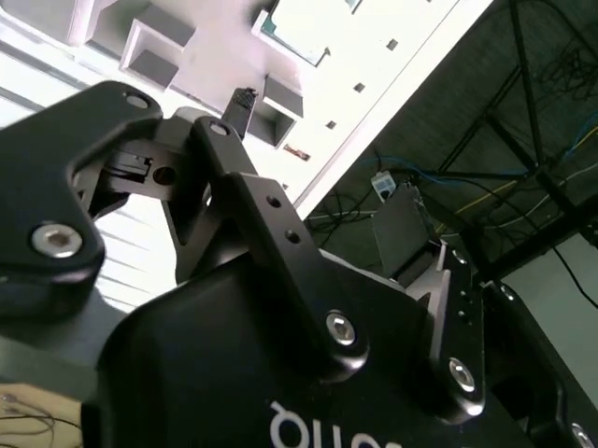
- point (409,343) depth from viewpoint: 3.4 inches
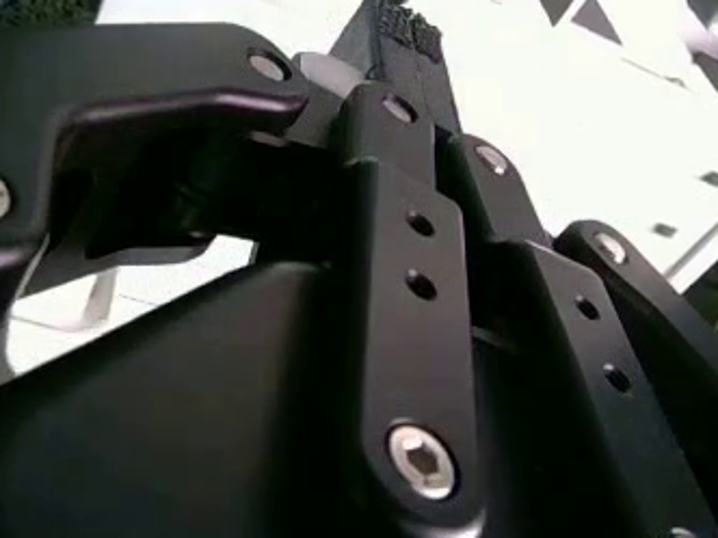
- point (217,519) depth from viewpoint: 2.6 inches
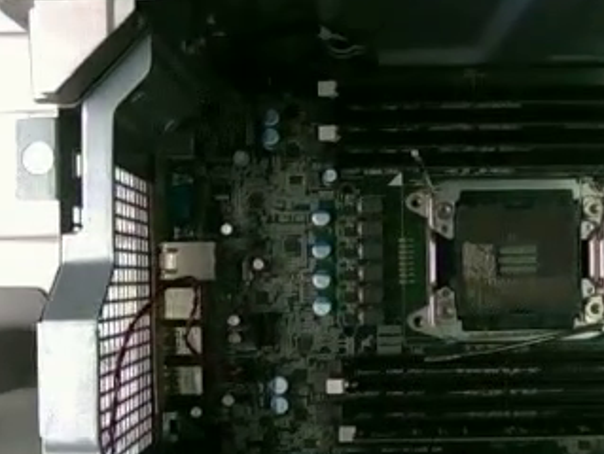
- point (425,239) depth from viewpoint: 13.7 inches
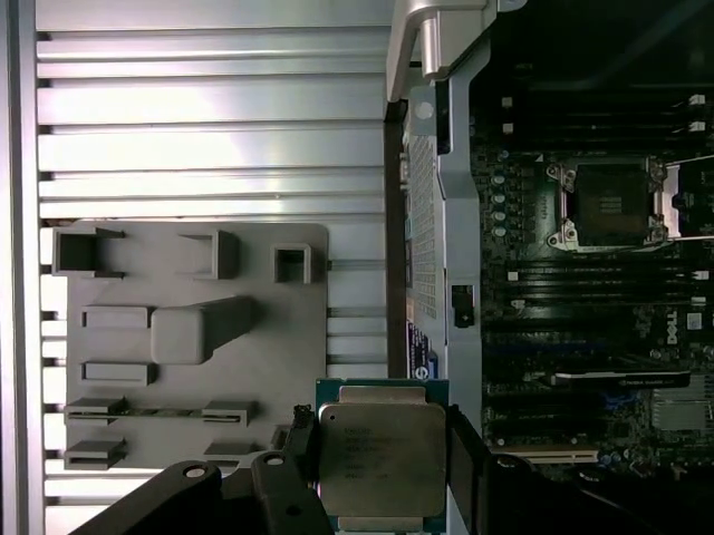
- point (242,417) depth from viewpoint: 13.6 inches
